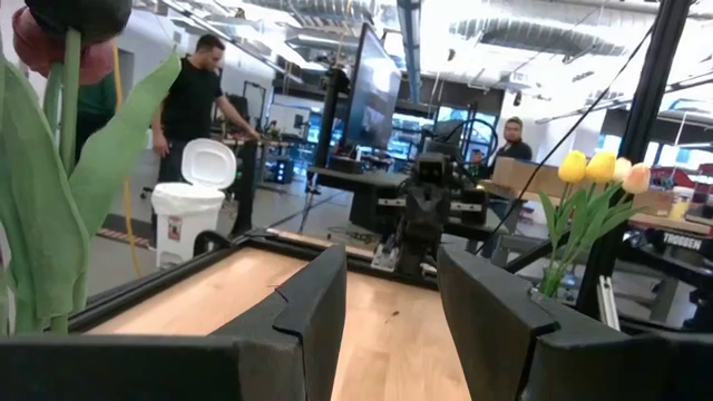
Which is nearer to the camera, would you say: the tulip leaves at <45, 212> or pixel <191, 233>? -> The tulip leaves at <45, 212>.
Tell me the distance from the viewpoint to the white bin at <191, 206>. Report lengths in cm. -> 241.6 cm.
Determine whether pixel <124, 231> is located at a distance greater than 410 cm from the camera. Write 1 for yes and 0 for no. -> 0
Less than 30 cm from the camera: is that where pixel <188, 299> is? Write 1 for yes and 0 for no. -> 0
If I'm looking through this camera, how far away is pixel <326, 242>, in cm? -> 92.0 cm.
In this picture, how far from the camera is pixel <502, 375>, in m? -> 0.069 m.
